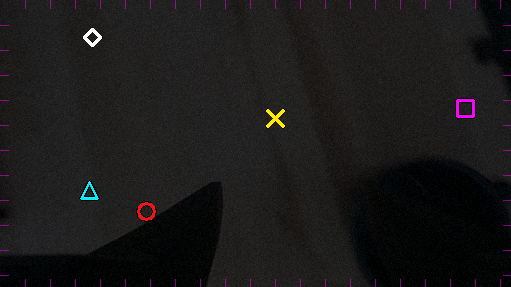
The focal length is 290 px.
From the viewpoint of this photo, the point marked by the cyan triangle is 30.1 cm away.
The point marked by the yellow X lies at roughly 28.5 cm from the camera.
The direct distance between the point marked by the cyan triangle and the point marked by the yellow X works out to 20.6 cm.
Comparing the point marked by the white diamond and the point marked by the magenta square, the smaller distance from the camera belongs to the point marked by the magenta square.
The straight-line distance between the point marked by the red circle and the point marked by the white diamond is 19.7 cm.
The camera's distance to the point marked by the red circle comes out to 29.2 cm.
